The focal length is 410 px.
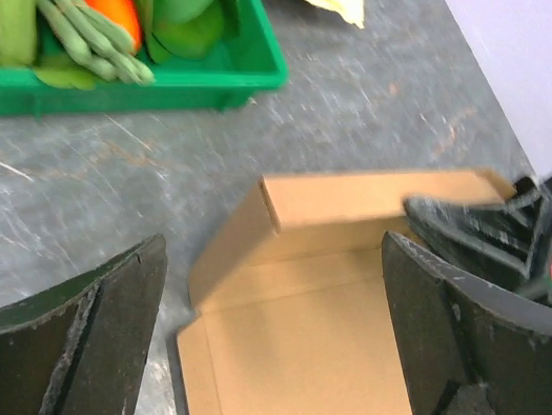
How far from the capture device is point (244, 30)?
382mm

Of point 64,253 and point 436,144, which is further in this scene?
point 436,144

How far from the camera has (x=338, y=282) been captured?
38.0cm

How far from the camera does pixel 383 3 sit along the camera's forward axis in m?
0.612

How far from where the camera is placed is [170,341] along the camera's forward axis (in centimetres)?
29.3

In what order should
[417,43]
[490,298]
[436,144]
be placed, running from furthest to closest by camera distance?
[417,43] > [436,144] > [490,298]

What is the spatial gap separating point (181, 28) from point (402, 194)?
24.2 centimetres

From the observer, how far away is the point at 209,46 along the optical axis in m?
0.381

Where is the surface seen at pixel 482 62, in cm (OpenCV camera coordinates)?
(36.9, -25.9, 72.1)

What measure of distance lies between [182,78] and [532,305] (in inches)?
10.71

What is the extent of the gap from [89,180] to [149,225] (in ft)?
0.179

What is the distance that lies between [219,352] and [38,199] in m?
0.166

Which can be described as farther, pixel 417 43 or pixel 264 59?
pixel 417 43

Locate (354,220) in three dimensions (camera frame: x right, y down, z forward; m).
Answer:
(0.046, 0.008, 0.243)

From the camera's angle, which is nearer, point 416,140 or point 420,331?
point 420,331

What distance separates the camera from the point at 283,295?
0.348 m

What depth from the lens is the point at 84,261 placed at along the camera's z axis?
283mm

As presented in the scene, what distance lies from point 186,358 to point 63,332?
0.222 m

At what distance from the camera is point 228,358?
0.306m

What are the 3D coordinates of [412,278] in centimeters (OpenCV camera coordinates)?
(3.8, 2.0, 11.6)

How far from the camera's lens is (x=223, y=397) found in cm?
29.5

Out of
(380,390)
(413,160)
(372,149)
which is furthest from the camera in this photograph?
(413,160)

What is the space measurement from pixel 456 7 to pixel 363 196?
67.7 centimetres
